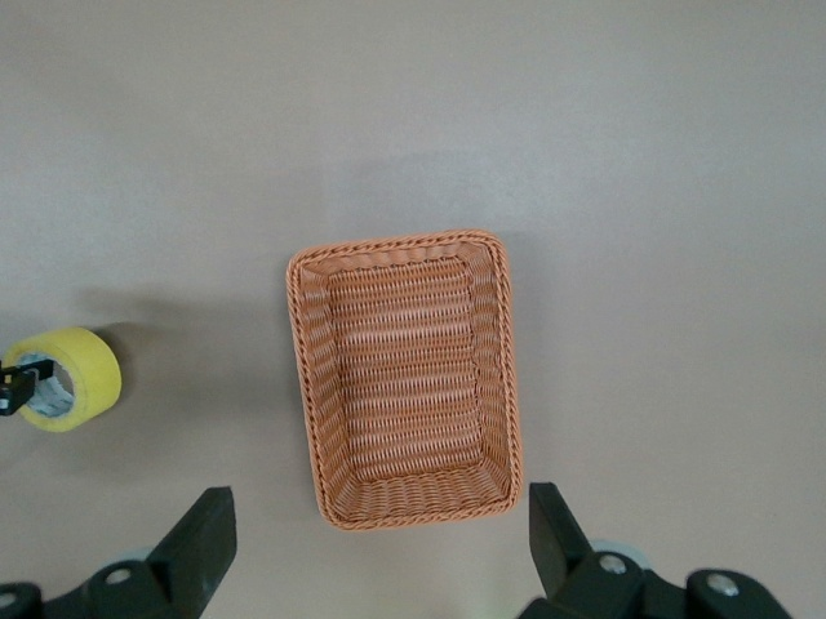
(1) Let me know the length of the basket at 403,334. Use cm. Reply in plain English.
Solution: From one end to the other, the basket at 403,334 is roughly 34.0 centimetres.
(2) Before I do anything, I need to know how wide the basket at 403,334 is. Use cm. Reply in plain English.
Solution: The span of the basket at 403,334 from edge to edge is 24.2 centimetres.
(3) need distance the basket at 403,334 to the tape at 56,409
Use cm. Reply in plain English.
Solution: The distance separating the basket at 403,334 and the tape at 56,409 is roughly 40.3 centimetres.
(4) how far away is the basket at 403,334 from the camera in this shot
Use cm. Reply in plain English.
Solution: Seen from the camera, the basket at 403,334 lies at a depth of 62.1 centimetres.
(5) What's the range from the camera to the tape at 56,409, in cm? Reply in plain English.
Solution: The tape at 56,409 is at a depth of 55.6 centimetres.
